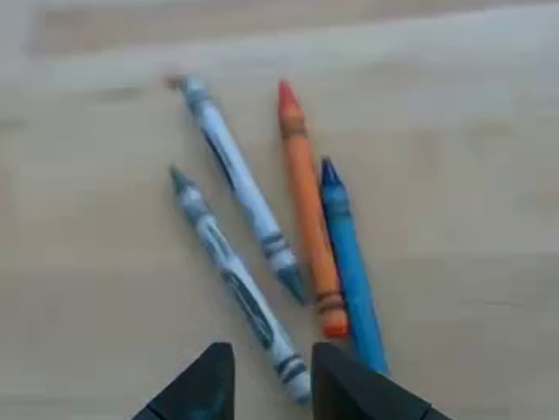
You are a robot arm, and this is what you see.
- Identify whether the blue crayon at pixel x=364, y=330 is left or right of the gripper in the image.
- Confirmed: right.
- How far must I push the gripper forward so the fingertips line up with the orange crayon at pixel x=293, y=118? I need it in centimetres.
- The orange crayon at pixel x=293, y=118 is 9.1 centimetres ahead.
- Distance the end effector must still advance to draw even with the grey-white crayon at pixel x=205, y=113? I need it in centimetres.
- About 9.9 centimetres along the axis.
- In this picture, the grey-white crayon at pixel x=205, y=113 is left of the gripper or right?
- Left.
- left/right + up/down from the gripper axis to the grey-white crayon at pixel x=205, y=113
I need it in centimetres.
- Shift 1.9 centimetres left and 4.7 centimetres up.
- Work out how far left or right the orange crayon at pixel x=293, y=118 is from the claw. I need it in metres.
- My estimate is 0.011 metres right.
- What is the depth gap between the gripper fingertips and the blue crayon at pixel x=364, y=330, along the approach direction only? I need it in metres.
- 0.049 metres from the fingertips.
